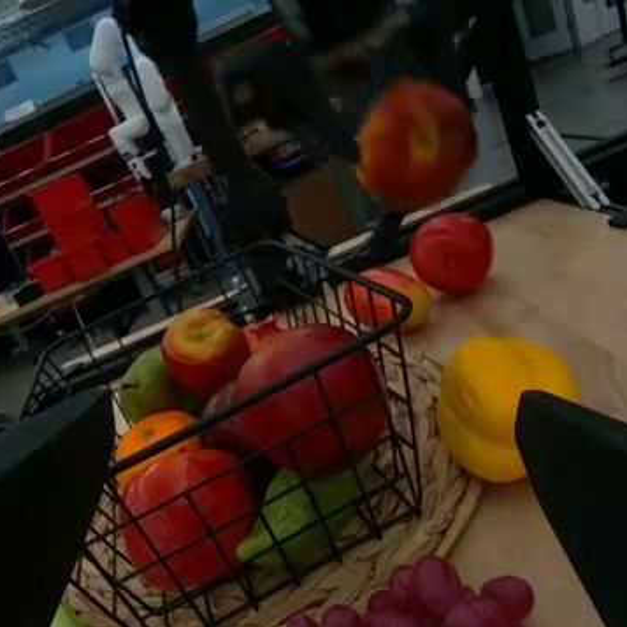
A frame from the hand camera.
1. Starting from the current fingertip position, how should the arm move in the gripper frame to reach the dark-red fruit near (508, 589)? No need to be exact.
Right: 9 cm / down: 13 cm / forward: 9 cm.
2. If the hand keeps moving straight where it points, how far until the fingertips are level with the basket near (371, 527)? No need to be exact.
About 17 cm.
3. I'm aiming for the basket near (371, 527): left or right from here?
Right.
4. By how much, and which way, is the green pear near (153, 394) off to the side of the gripper? No need to be exact.
Left: 11 cm.
5. Would you say the end effector should go up or down, in its camera view, to point directly at the basket near (371, 527)?
Down.
6. What's the distance from my viewpoint to the green pear near (153, 394)? No need to be exact.
About 44 cm.
